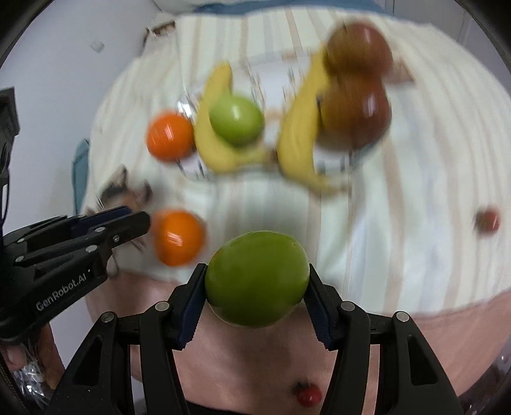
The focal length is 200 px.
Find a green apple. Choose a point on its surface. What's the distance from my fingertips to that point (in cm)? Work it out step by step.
Where the fingertips would meet: pixel (255, 272), depth ≈ 12.9 cm
Green apple: pixel (256, 278), depth ≈ 8.2 cm
Ahead = object depth - fingertip depth = 8.2 - 12.9 = -4.7 cm
Right of the fingertips ≈ 0.0 cm
Down from the fingertips ≈ -1.0 cm
Distance = sqrt(ahead^2 + right^2 + down^2) = sqrt((-4.7)^2 + 0.0^2 + (-1.0)^2) = 4.8 cm
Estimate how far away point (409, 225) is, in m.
0.127
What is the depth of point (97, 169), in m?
0.296
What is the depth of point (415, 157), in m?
0.130
